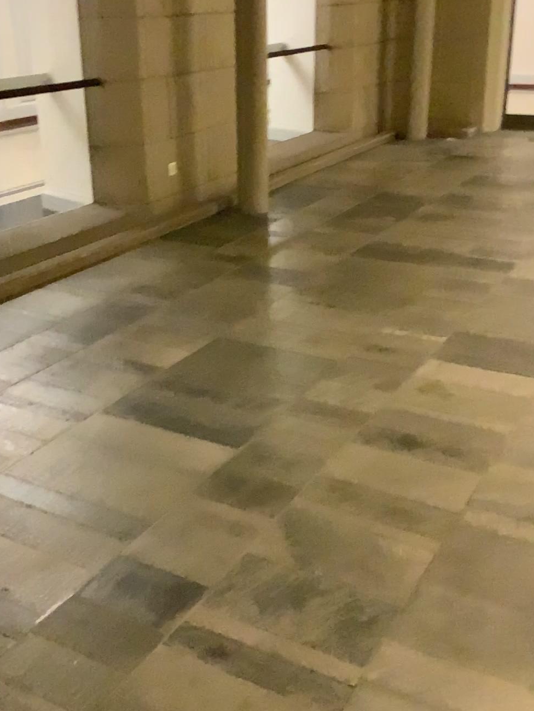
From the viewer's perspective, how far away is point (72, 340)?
3852 mm

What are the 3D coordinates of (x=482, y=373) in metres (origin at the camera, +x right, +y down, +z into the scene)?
(0.86, 0.07, 3.52)

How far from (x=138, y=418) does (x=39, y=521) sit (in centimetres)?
70

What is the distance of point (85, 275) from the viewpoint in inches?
186

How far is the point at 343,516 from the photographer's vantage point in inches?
102

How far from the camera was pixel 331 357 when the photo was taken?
3695 mm

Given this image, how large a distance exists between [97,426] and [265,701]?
1.42 metres

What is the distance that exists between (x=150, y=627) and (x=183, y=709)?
28cm

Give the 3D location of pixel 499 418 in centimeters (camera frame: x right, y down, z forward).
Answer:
(83, 22, 317)

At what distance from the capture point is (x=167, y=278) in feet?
15.4

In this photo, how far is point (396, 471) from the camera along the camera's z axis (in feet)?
9.30

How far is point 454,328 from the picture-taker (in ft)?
13.0

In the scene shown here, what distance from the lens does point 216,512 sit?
2.61 meters

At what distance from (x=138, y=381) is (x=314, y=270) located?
163 cm

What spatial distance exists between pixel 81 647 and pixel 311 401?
1.47 metres

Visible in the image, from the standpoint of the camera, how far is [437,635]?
2116 millimetres

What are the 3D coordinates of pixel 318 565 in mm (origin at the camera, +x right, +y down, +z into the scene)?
(139, 567, 2374)
